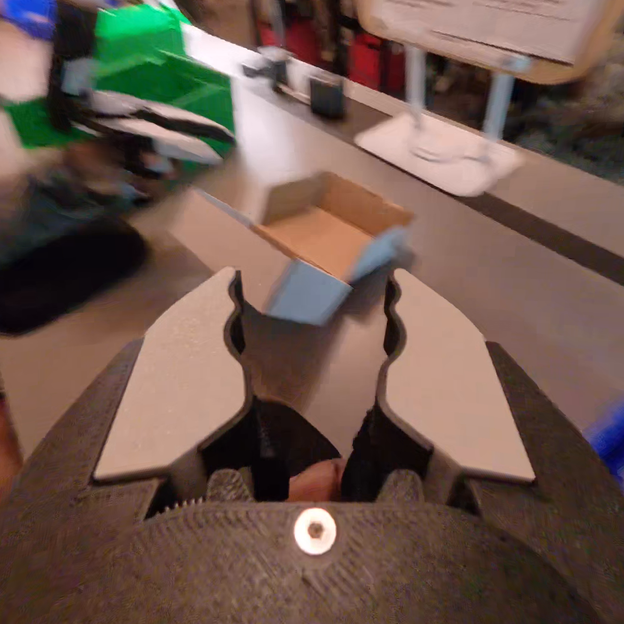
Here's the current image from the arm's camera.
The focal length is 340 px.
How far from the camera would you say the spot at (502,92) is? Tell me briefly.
Depth: 17 inches.

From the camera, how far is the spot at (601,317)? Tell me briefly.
About 14 inches.

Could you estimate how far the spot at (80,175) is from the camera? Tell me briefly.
Somewhere near 14 inches.

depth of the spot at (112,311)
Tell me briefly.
About 16 inches.

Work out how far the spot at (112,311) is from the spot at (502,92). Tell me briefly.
22 inches

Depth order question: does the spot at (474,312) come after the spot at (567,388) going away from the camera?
yes

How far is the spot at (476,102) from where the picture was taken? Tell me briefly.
Roughly 84 inches.

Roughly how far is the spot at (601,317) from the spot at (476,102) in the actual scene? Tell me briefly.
~93 inches

